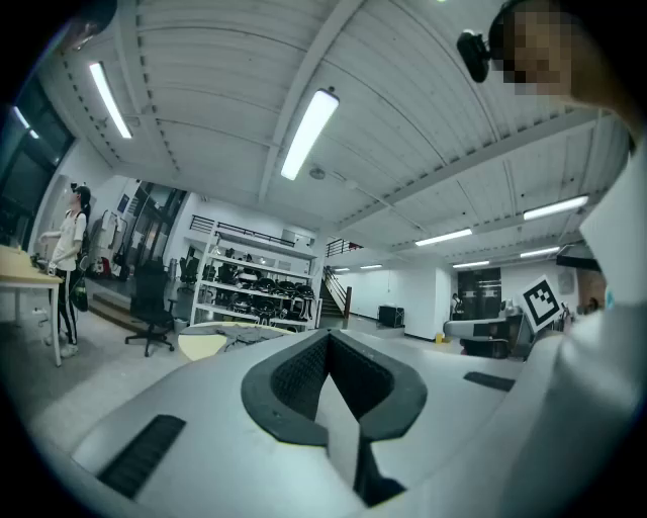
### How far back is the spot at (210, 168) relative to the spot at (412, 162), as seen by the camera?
Around 0.50 m deeper.

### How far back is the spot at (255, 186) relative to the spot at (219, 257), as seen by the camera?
Around 0.53 m deeper.

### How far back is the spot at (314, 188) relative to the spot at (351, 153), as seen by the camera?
Around 0.81 m deeper.

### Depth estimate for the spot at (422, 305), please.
The camera is 4.28 m from the spot at (422, 305).

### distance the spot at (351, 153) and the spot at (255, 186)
I get 1.85 m.

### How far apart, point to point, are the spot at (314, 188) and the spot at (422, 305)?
My estimate is 4.58 m.

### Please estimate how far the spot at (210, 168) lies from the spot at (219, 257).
Looks like 1.60 m.

